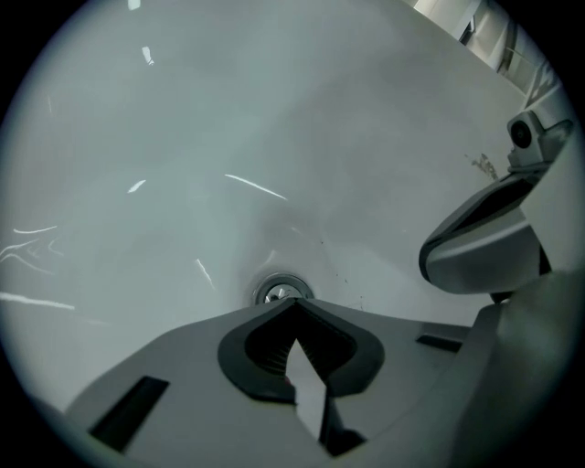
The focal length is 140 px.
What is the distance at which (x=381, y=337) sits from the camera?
50 millimetres

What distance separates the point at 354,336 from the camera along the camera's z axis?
2.11 inches

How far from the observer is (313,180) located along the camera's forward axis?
15.9cm

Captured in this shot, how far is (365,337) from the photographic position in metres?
0.052

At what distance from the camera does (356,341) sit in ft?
0.166

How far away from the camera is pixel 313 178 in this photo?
0.159 meters

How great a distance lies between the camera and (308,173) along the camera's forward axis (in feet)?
0.518
